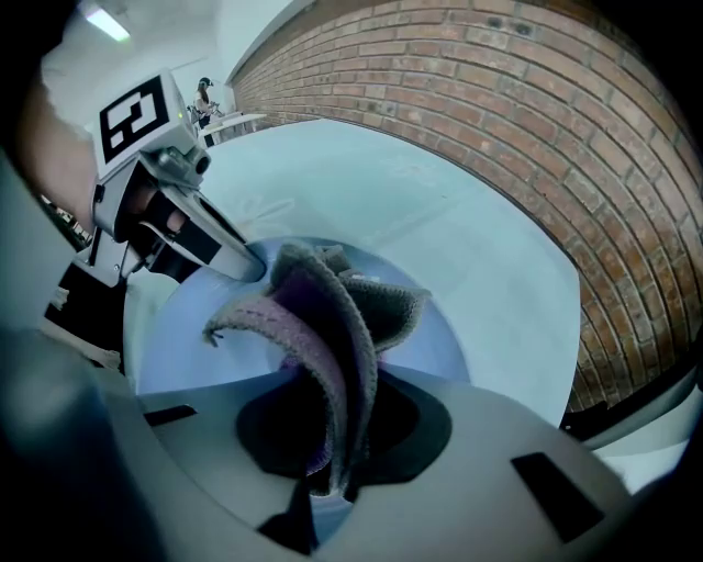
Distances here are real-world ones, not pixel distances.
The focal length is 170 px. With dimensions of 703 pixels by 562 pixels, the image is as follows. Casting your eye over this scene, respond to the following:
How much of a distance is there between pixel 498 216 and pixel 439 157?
0.270 metres

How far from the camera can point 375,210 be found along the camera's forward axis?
22.3 centimetres

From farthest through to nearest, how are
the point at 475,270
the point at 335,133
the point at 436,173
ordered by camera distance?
the point at 335,133
the point at 436,173
the point at 475,270

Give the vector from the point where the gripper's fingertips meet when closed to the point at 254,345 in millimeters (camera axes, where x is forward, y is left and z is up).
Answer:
(19, 76, -5)

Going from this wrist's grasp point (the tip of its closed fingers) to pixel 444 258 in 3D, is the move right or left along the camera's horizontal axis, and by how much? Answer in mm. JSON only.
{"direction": "right", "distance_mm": 118}

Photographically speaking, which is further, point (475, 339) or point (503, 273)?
point (503, 273)

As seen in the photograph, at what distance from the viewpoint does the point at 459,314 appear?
5.71 inches

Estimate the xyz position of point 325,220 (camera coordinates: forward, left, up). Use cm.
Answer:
(20.7, 3.2, 7.5)

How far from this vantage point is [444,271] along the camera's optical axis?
0.562ft

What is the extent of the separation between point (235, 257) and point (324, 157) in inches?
13.32

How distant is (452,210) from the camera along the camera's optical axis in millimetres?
239

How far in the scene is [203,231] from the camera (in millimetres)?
83

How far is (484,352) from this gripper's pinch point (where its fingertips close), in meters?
0.137

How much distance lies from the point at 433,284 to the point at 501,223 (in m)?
0.235

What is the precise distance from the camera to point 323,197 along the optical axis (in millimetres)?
235

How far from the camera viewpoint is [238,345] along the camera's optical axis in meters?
0.128

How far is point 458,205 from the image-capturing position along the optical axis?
0.817ft

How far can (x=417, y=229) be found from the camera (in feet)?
0.673

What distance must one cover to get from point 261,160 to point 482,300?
49.8 centimetres

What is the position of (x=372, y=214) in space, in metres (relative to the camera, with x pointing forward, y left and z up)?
(0.217, -0.030, 0.087)

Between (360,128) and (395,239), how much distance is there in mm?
611

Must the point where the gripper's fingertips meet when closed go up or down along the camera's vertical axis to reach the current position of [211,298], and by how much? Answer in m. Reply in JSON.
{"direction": "up", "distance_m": 0.034}

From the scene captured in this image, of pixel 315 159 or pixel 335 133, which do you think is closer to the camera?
pixel 315 159

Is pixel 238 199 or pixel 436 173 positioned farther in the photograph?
pixel 436 173

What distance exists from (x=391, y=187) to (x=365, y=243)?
149 mm

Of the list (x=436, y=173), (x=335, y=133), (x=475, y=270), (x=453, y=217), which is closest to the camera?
(x=475, y=270)

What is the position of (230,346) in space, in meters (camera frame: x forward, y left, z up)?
(0.123, 0.107, -0.061)
